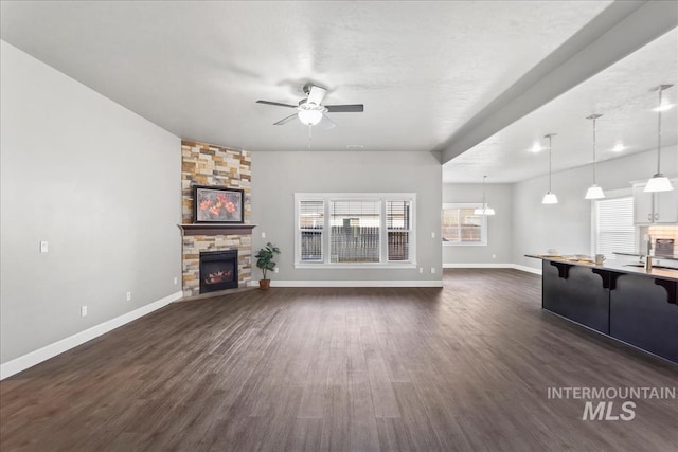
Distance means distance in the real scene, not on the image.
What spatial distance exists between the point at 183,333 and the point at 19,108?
2.98 meters

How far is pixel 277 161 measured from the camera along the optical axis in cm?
709

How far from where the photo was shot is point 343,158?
7.12m

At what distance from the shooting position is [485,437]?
6.75 ft

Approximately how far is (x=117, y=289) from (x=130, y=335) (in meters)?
0.75

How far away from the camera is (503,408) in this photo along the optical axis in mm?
2385

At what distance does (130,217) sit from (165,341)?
6.70 ft

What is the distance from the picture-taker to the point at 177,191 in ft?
19.3

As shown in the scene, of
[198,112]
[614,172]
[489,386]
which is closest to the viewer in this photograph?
[489,386]

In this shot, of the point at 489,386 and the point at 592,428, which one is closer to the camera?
the point at 592,428

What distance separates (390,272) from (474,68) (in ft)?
15.5

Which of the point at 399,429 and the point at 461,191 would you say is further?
the point at 461,191

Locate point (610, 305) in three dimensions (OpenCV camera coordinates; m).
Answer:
(3.51, 1.03, 3.96)

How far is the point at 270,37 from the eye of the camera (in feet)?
9.12

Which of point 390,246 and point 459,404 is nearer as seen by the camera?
point 459,404

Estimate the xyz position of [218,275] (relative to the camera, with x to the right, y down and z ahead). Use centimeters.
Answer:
(-257, 106, 655)

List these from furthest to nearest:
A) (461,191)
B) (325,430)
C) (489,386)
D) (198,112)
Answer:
(461,191), (198,112), (489,386), (325,430)

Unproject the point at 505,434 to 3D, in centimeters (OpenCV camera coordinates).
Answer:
(114, 142, 209)

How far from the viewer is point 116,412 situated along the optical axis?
233 cm

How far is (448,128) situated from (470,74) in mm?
1975

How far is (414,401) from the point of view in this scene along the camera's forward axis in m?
2.47

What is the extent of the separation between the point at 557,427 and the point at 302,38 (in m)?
3.71

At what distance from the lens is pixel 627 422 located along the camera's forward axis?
2.21 m
